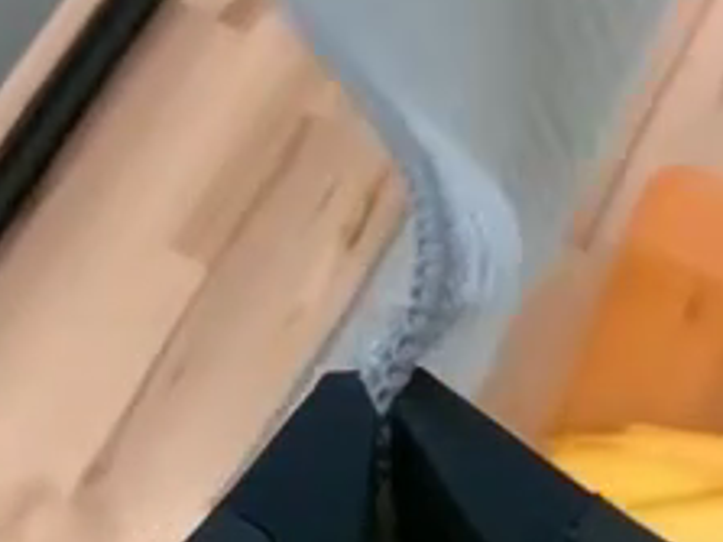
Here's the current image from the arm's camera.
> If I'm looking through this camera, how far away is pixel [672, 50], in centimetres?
54.2 cm.
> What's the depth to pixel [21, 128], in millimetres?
496 mm.
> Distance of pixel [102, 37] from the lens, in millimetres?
512 mm.
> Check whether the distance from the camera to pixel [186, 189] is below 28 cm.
No.
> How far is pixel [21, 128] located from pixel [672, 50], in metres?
0.328 m.
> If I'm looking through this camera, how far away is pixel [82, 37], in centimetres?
51.2 cm.
